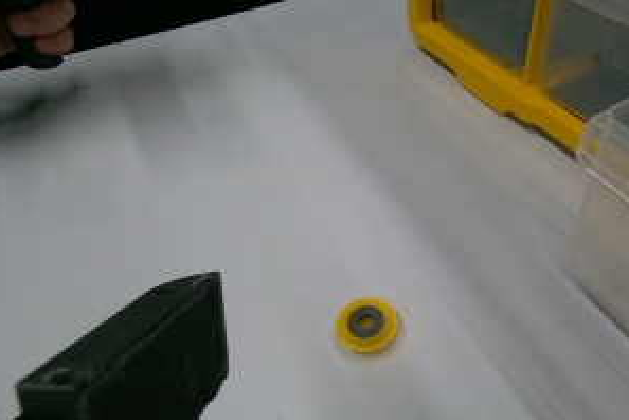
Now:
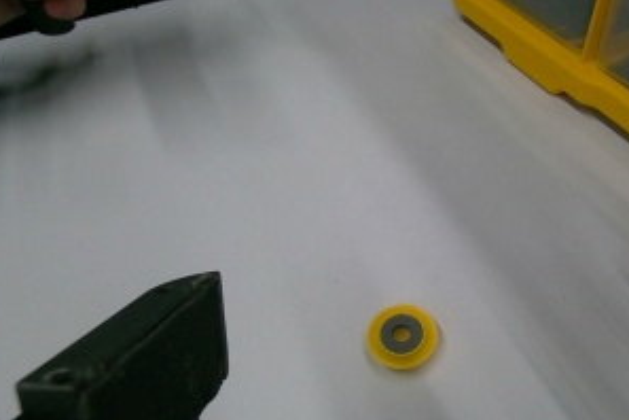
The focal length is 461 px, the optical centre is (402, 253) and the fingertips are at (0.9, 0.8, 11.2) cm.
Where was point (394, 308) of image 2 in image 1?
[359, 301]
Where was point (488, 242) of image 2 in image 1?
[442, 243]
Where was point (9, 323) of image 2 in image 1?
[5, 328]
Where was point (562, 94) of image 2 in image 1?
[509, 114]
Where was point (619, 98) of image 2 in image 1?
[556, 117]
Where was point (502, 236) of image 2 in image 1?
[455, 237]
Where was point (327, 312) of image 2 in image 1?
[299, 306]
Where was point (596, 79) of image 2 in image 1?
[536, 100]
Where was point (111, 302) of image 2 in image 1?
[101, 304]
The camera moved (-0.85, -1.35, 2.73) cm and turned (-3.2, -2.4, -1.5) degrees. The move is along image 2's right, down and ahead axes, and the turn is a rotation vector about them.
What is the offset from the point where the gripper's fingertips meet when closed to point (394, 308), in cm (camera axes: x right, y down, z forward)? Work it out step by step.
In image 1: (359, 301)
Lens distortion: small
With the camera's turn undone = (359, 301) rotated by (3.2, 2.4, 1.5) degrees = (378, 274)
Disparity in y = 274 - 308 = -34 px
Pixels from centre = 274 - 253 = 21 px
Depth = (focal length · move down - pixels from centre · move ahead) / disparity = (461 · (-1.35) - 21 · 2.73) / (-34) = (-622.35 - 57.33) / (-34) = -679.68 / (-34) = 20.0 cm
Right of the camera = (x - centre x) · depth / focal length = (394 - 402) · 20.0 / 461 = -0.3 cm
Down from the camera = (y - centre y) · depth / focal length = (308 - 253) · 20.0 / 461 = 2.4 cm
Offset = (right, down, depth) - fingertips = (-0.3, 2.4, 20.0) - (0.9, 0.8, 11.2) = (-1.2, 1.6, 8.8) cm
If I closed now, would that point be between the fingertips? no
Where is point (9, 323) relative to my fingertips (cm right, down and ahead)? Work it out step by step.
In image 1: (5, 328)
Lens distortion: small
With the camera's turn undone = (5, 328) rotated by (3.2, 2.4, 1.5) degrees = (39, 290)
Disparity in y = 290 - 323 = -33 px
Pixels from centre = 290 - 253 = 37 px
Depth = (focal length · move down - pixels from centre · move ahead) / disparity = (461 · (-1.35) - 37 · 2.73) / (-33) = (-622.35 - 101.01) / (-33) = -723.36 / (-33) = 21.9 cm
Right of the camera ≈ -18.9 cm
Down from the camera ≈ 3.3 cm
Offset = (right, down, depth) - fingertips = (-18.9, 3.3, 21.9) - (0.9, 0.8, 11.2) = (-19.8, 2.5, 10.7) cm
If I closed now, would that point be between the fingertips? no
